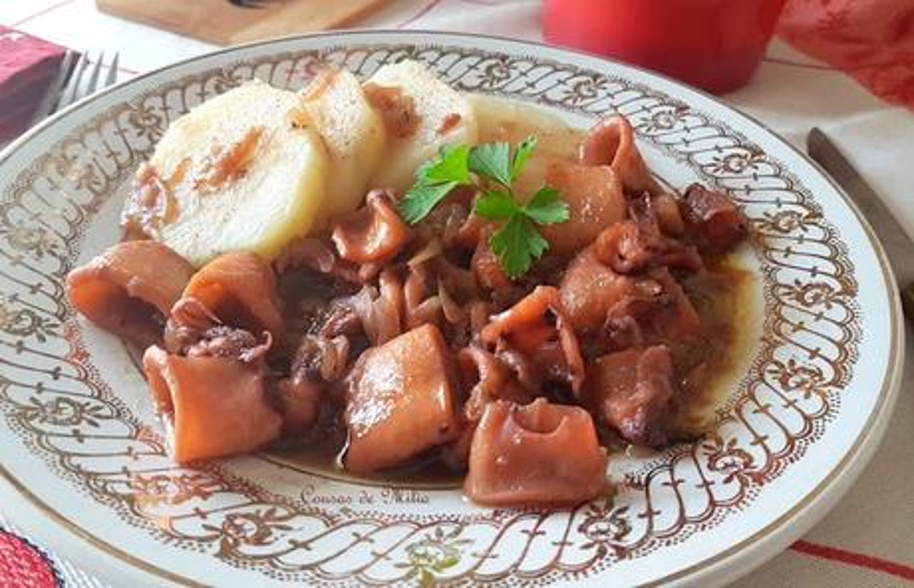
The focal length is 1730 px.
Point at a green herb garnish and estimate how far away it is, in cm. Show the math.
Pixel: (491, 199)
Opposite edges: (424, 163), (563, 221)
Size in the image = sqrt((563 - 424)^2 + (221 - 163)^2) = 151 px
Real size: about 4.0 cm
Depth = focal length * real size / size in the image = 1730 * 4.0 / 151 = 45.8 cm
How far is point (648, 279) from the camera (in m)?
0.457
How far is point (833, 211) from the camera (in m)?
0.486
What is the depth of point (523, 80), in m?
0.557
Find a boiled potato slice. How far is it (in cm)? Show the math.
Pixel: (241, 175)
Opposite edges: (183, 255), (297, 96)
Size in the image = sqrt((297 - 183)^2 + (255 - 96)^2) = 196 px
Real size: about 5.5 cm
Depth = focal length * real size / size in the image = 1730 * 5.5 / 196 = 48.5 cm
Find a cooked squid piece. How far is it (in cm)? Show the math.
Pixel: (402, 402)
Opposite edges: (364, 471), (438, 330)
Size in the image = sqrt((438 - 364)^2 + (471 - 330)^2) = 159 px
Real size: about 3.9 cm
Depth = focal length * real size / size in the image = 1730 * 3.9 / 159 = 42.4 cm
